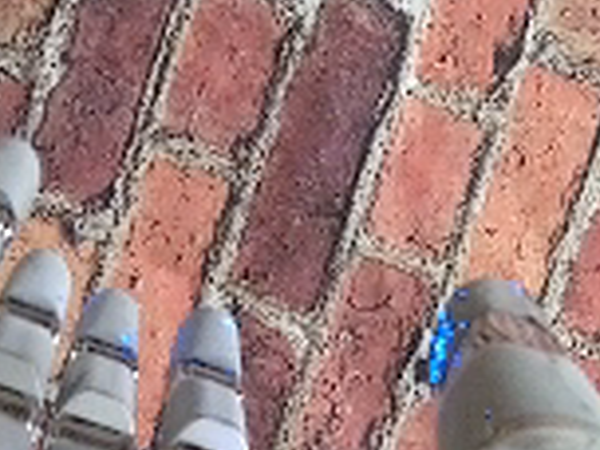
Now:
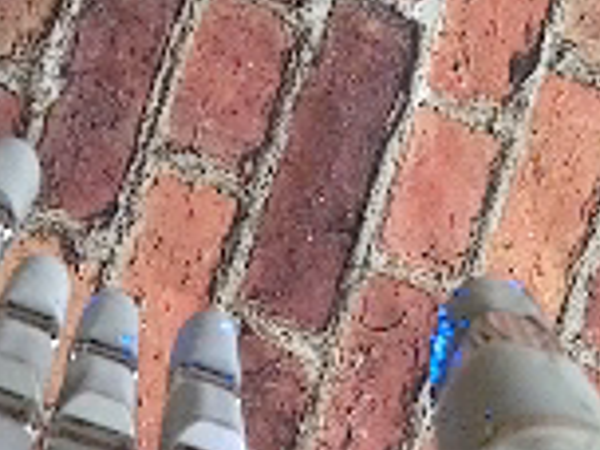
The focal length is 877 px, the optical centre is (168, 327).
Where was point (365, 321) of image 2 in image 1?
[352, 302]
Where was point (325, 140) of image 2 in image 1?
[316, 127]
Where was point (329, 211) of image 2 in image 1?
[318, 195]
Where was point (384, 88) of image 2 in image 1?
[373, 77]
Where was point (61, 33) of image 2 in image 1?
[61, 21]
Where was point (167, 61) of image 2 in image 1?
[164, 48]
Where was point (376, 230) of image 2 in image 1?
[364, 215]
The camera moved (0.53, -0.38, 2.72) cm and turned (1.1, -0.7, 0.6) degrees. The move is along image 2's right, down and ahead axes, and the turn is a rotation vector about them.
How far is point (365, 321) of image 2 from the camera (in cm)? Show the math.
Match in image 1: (352, 302)
Lens distortion: small
Corrected for the turn = (352, 302) rotated by (-1.1, 0.7, -0.6) degrees = (363, 317)
Disparity in y = 317 − 321 = -4 px, too small to triangulate
Depth by eye ≈ 52.7 cm
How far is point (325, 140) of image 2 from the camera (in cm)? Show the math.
Match in image 1: (316, 127)
Lens distortion: small, but non-square pixels can throw off triangulation
Depth by eye ≈ 52.0 cm
